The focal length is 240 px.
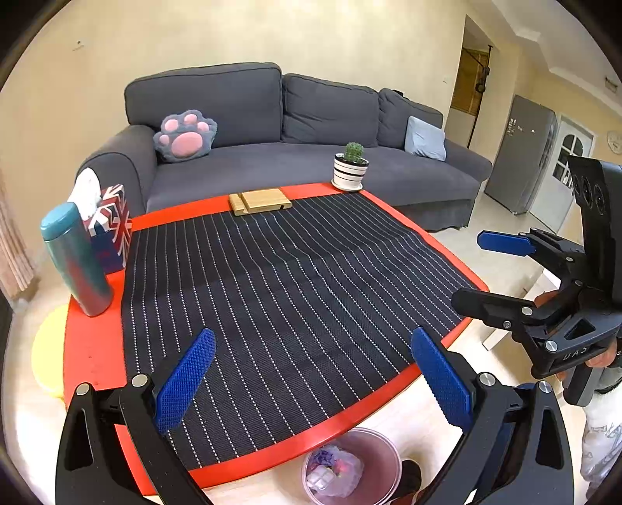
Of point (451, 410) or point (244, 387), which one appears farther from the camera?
point (244, 387)

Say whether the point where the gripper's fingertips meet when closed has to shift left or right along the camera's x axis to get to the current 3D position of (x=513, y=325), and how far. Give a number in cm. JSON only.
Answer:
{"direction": "right", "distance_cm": 10.9}

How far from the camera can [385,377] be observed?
24.9 cm

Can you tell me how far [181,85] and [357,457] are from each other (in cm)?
148.9

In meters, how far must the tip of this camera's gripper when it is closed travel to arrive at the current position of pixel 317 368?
0.15

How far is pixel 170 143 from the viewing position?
2.487 ft

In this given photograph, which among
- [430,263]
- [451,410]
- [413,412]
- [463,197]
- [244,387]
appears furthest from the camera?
[463,197]

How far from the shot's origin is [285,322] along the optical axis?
0.965 ft

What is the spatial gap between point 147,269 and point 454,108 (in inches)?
158.76

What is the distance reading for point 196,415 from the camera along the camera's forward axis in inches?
7.27

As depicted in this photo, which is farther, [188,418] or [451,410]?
[188,418]

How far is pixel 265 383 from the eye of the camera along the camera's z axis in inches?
8.98

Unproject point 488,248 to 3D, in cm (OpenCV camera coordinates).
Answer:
(16.6, -1.4, 18.3)

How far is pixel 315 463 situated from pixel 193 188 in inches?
33.30

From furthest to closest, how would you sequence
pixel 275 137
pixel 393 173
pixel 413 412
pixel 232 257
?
pixel 275 137 > pixel 393 173 > pixel 413 412 > pixel 232 257

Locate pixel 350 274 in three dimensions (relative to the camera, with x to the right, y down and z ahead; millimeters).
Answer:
(60, 18, 380)

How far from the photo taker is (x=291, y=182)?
738mm

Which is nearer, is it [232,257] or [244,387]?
[244,387]

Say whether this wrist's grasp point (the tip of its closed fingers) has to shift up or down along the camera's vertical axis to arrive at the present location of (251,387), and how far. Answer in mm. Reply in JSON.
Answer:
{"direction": "down", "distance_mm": 97}

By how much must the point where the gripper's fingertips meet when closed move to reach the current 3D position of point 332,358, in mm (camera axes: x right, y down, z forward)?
(22, 76, 132)

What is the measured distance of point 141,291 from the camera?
284mm

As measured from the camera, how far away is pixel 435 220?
1.38 m

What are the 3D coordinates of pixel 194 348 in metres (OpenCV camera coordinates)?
(-0.050, 0.035, 0.086)

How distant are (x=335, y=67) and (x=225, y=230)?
59.05 inches

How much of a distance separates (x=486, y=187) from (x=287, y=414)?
12.387 feet

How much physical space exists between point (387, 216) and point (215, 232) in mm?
390

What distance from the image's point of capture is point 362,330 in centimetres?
30.0
